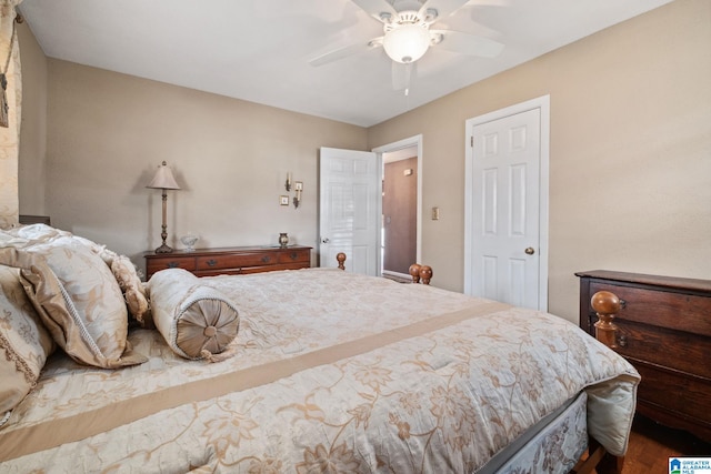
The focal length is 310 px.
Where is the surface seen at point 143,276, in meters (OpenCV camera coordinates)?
(-2.13, 0.40, 3.11)

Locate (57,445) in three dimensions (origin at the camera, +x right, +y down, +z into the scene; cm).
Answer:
(-50, 35, 52)

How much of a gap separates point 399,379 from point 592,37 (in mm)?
3000

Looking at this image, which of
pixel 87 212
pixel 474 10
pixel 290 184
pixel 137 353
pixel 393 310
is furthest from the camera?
pixel 290 184

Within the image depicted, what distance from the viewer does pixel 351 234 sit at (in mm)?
4316

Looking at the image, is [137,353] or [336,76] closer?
[137,353]

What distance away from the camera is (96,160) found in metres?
2.94

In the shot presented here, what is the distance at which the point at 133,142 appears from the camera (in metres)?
3.10

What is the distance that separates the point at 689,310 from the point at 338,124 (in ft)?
13.0

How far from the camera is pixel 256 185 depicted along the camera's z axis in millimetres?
3771

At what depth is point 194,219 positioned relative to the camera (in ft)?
11.2

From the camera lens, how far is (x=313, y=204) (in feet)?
13.8

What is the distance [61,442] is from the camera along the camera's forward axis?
1.73ft

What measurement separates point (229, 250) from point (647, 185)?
3.58 m

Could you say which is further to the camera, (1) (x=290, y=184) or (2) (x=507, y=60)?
(1) (x=290, y=184)

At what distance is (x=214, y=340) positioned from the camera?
856 mm

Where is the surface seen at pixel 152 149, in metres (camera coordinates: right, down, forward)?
(-2.09, -0.91, 3.19)

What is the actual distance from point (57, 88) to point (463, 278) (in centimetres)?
424

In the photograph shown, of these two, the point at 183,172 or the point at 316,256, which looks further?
the point at 316,256

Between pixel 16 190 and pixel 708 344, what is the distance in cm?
377

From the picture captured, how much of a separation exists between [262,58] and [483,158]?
7.48 feet

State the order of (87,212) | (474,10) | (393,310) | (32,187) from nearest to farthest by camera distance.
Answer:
1. (393,310)
2. (474,10)
3. (32,187)
4. (87,212)

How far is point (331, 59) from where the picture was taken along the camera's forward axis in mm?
2168
